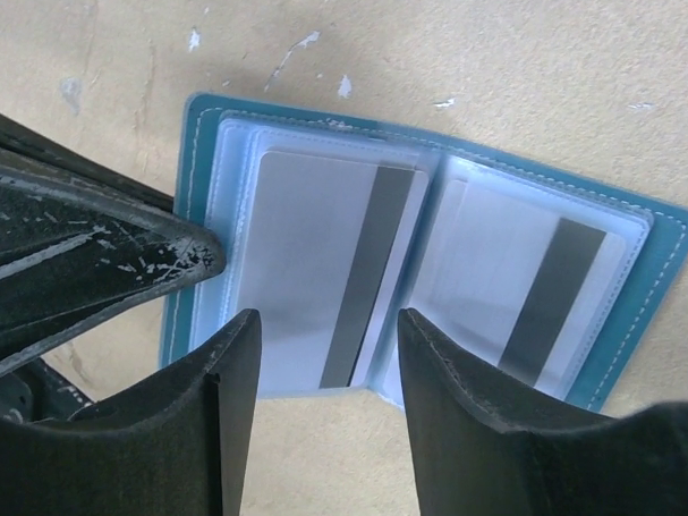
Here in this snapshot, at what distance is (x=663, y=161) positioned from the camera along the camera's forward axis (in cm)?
13.7

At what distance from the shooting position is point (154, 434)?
0.061 m

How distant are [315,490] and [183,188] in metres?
0.165

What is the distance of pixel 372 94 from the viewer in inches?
6.70

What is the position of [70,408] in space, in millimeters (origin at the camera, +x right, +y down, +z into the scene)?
(-175, 97, 307)

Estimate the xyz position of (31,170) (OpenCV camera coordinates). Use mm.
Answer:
(-71, -20, 109)

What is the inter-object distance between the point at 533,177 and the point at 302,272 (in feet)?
0.247

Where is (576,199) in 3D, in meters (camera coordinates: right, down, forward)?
(0.065, -0.016, 0.138)

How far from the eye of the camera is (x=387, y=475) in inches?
8.24

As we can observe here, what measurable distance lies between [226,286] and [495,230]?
3.27 inches

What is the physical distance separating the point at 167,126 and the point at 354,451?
165 mm

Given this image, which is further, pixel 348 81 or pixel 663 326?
pixel 348 81

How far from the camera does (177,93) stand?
0.684 ft

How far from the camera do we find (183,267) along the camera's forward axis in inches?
5.35

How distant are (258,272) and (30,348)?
0.063m

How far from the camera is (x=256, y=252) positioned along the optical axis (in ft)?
0.473

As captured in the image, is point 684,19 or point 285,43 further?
point 285,43

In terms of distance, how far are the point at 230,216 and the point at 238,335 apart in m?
0.038

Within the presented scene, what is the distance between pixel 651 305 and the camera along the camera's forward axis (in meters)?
0.146

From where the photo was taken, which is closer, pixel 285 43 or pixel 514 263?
pixel 514 263

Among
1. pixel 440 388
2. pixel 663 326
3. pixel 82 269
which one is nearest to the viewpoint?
pixel 440 388

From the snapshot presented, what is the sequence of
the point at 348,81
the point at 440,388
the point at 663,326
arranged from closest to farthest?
the point at 440,388
the point at 663,326
the point at 348,81

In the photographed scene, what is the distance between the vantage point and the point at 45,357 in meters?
0.316
